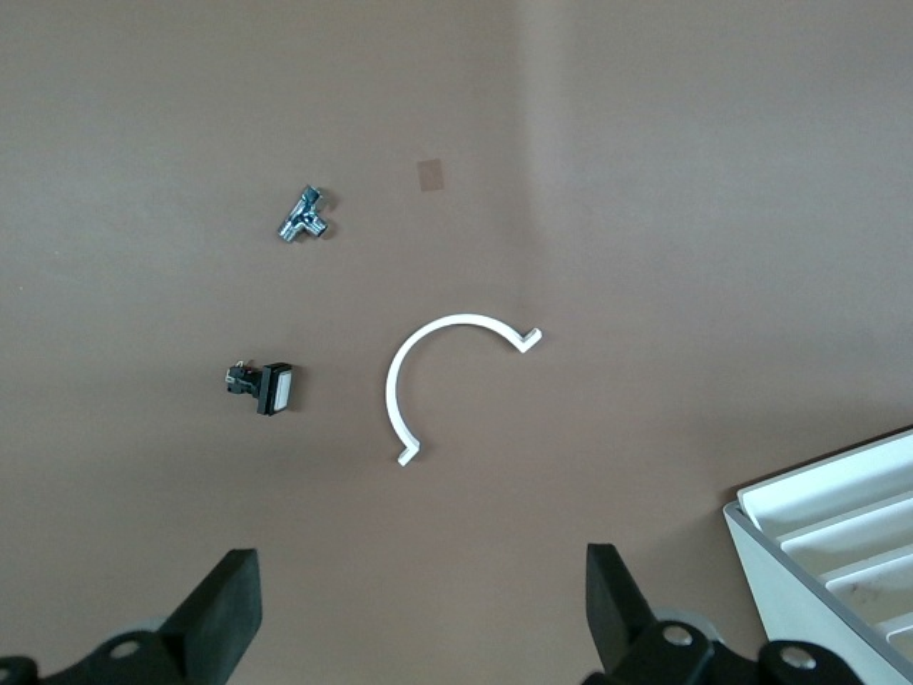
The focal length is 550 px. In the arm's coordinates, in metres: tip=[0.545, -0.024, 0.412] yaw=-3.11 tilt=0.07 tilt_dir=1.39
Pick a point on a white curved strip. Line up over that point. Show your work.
White curved strip: at (458, 320)
Going straight down, the gripper lands at: (457, 344)
Offset right in the image ≈ 0.002 m
Offset up in the image ≈ 0.025 m
Image right, in the arm's axes = (cos(yaw), sin(yaw)) = (cos(-3.11), sin(-3.11)) = (-1.000, -0.032)
Image up, in the arm's axes = (-sin(yaw), cos(yaw)) = (0.032, -1.000)
Move = offset right × image right + offset up × image up = 0.002 × (-1.000, -0.032) + 0.025 × (0.032, -1.000) = (-0.001, -0.025) m
New position = tip + move = (0.545, -0.024) + (-0.001, -0.025) = (0.544, -0.049) m
Distance to move = √((-0.001)² + (-0.025)²) = 0.025 m
Lined up already (within 0.02 m)? 0.025 ≥ 0.02, so no
